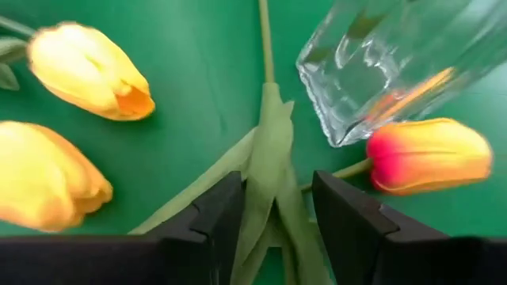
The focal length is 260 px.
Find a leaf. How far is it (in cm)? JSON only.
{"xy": [13, 46], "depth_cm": 11.3}
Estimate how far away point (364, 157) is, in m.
0.122
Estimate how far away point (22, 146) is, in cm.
8.4
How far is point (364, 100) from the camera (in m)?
0.119
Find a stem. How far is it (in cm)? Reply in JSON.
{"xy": [363, 165], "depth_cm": 11.5}
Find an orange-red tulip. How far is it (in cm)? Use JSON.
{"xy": [430, 154], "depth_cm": 9.5}
